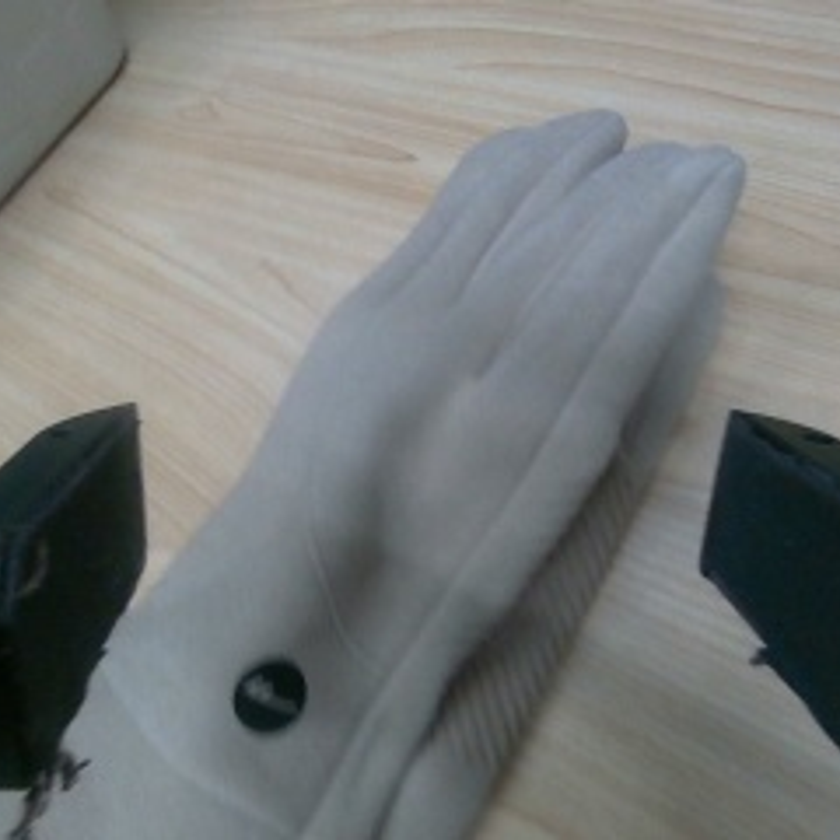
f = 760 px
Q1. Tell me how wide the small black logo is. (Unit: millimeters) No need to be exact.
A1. 14mm

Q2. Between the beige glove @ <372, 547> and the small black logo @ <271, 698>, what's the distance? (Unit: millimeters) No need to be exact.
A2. 36mm

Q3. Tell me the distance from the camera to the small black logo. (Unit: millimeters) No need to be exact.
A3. 150mm

